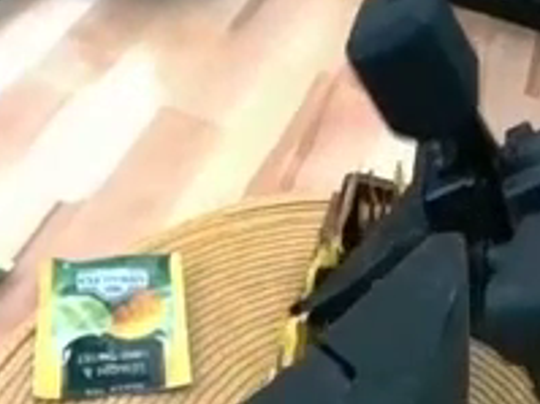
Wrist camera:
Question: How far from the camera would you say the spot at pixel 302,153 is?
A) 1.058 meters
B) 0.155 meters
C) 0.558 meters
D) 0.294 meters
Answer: C)

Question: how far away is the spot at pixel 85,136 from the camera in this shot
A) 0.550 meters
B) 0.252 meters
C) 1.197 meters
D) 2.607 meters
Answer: A)

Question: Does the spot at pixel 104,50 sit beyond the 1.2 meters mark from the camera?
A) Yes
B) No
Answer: B)

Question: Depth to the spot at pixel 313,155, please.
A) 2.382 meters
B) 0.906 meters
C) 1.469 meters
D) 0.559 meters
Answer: D)

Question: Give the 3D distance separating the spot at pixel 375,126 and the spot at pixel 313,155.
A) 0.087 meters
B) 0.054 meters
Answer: B)

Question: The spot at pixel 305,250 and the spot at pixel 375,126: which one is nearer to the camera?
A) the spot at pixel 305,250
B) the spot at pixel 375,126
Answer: A)

